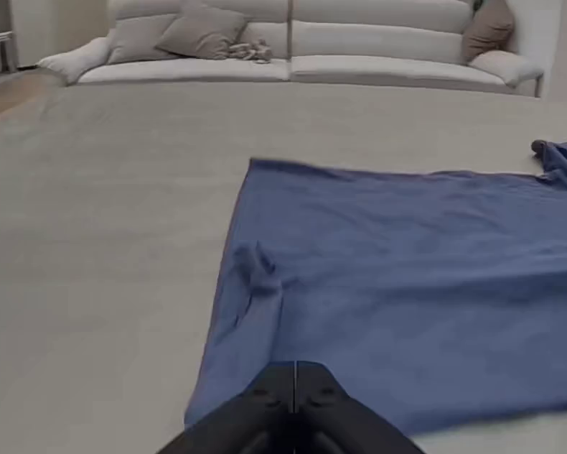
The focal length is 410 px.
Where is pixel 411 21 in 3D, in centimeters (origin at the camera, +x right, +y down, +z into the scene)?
(78.3, -125.5, 219.5)

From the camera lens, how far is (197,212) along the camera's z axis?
45.1 cm

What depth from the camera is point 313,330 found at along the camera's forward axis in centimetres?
30.5

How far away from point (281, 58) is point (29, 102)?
163.6cm

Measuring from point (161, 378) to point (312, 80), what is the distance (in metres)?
1.80

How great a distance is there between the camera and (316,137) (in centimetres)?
65.1

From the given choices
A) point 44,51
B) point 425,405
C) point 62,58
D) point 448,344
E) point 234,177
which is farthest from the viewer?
point 44,51

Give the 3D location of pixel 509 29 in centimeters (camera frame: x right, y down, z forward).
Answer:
(130.2, -112.2, 191.9)

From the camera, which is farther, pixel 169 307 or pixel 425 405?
pixel 169 307

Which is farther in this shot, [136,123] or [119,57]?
[119,57]

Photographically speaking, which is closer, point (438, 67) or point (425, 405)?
point (425, 405)

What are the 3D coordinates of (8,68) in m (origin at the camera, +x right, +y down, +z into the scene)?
(-3.369, -1.847, 3.974)

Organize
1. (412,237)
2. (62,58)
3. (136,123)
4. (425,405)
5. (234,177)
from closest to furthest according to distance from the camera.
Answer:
(425,405)
(412,237)
(234,177)
(136,123)
(62,58)

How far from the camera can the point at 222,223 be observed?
43.1cm

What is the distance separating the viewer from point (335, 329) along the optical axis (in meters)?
0.30

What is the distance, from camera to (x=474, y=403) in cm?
24.2

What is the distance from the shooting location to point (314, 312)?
0.32 meters

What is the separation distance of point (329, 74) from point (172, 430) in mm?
1845

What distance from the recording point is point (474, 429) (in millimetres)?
227

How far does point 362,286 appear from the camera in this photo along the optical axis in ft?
1.14

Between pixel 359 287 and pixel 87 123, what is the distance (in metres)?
0.66

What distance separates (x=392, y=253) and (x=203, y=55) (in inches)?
77.52

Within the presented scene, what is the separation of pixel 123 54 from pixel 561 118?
212.0 cm
